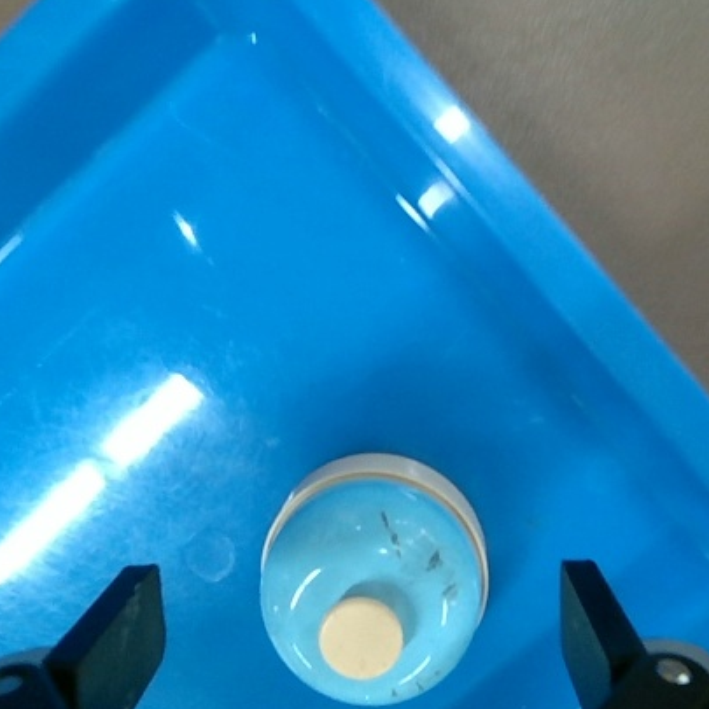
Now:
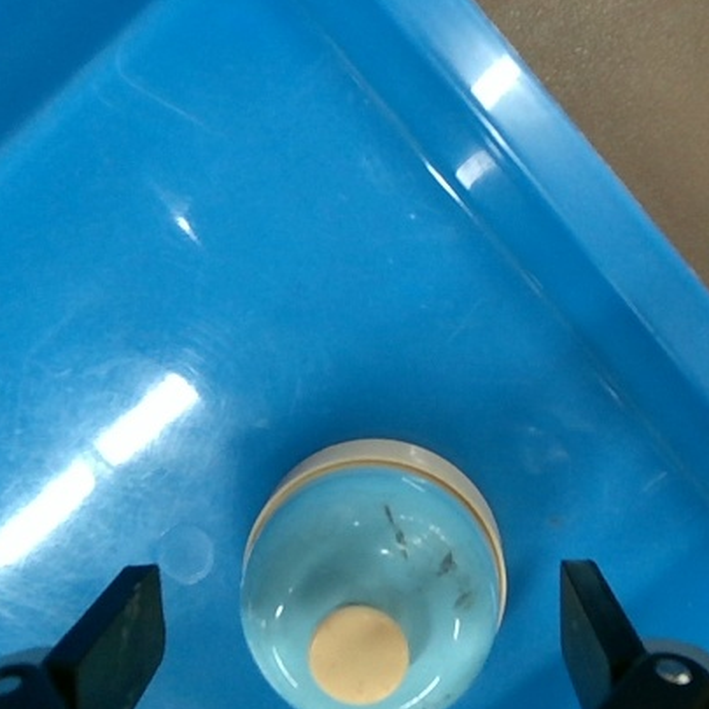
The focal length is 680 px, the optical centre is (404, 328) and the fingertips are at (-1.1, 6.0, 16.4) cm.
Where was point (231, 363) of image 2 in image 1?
[241, 378]
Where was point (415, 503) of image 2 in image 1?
[408, 509]
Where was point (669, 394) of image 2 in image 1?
[621, 412]
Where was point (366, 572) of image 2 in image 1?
[366, 568]
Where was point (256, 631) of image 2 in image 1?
[274, 620]
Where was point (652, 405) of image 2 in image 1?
[610, 420]
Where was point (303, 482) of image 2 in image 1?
[314, 491]
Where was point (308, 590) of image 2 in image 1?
[318, 584]
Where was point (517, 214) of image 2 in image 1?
[479, 248]
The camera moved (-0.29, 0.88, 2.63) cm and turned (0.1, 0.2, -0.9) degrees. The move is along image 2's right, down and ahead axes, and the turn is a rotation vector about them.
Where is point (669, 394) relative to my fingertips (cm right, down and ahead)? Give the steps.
Same point in image 1: (621, 412)
Lens distortion: small
Corrected for the turn = (621, 412) rotated by (-0.1, -0.2, 0.9) degrees = (617, 416)
Disparity in x = 617 − 669 = -52 px
Pixels from centre = 617 − 404 = 213 px
Depth = (focal length × move right − pixels from centre × move ahead) / disparity = (680 × (-0.29) − 213 × 2.63) / (-52) = (-197.2 − 560.19) / (-52) = -757.39 / (-52) = 14.6 cm
Right of the camera = (x − centre x) × depth / focal length = (669 − 404) × 14.6 / 680 = 5.7 cm
Down from the camera = (y − centre y) × depth / focal length = (394 − 328) × 14.6 / 680 = 1.4 cm
From the fingertips = (right, down, depth) − fingertips = (5.7, 1.4, 14.6) − (-1.1, 6.0, 16.4) = (6.8, -4.6, -1.8) cm
Would the fingertips close on that exact spot? no
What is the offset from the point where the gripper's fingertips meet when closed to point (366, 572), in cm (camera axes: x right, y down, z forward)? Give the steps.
Same point in image 1: (366, 568)
Lens distortion: small
Corrected for the turn = (366, 568) rotated by (-0.1, -0.2, 0.9) degrees = (360, 569)
Disparity in x = 360 − 366 = -6 px, too small to triangulate
Depth by eye ≈ 14.4 cm
Right of the camera = (x − centre x) × depth / focal length = (366 − 404) × 14.4 / 680 = -0.8 cm
Down from the camera = (y − centre y) × depth / focal length = (572 − 328) × 14.4 / 680 = 5.2 cm
From the fingertips = (right, down, depth) − fingertips = (-0.8, 5.2, 14.4) − (-1.1, 6.0, 16.4) = (0.3, -0.8, -2.0) cm
Would the fingertips close on that exact spot? yes
